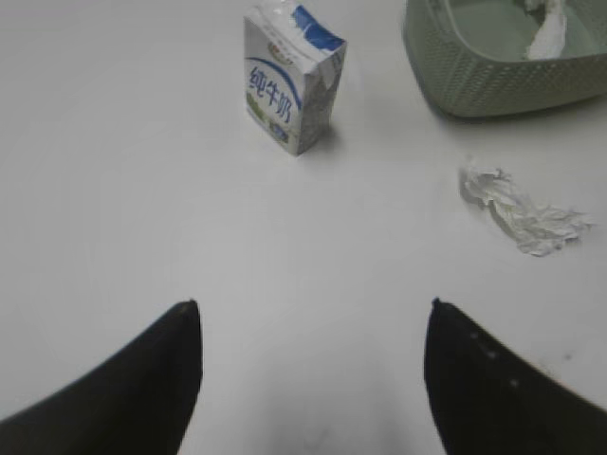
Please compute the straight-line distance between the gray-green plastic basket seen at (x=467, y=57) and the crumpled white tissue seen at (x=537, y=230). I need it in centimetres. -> 14.8 cm.
